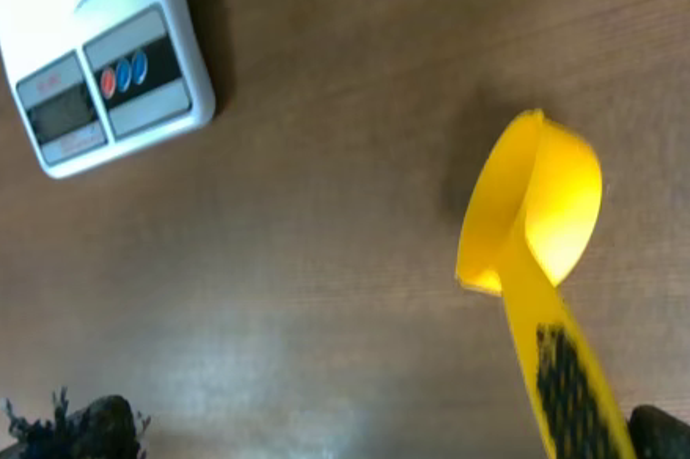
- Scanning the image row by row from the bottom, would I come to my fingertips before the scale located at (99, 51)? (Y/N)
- Y.
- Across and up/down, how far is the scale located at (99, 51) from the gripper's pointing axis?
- Left 16.2 cm, then up 4.9 cm.
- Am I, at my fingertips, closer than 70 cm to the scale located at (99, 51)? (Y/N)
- Y.
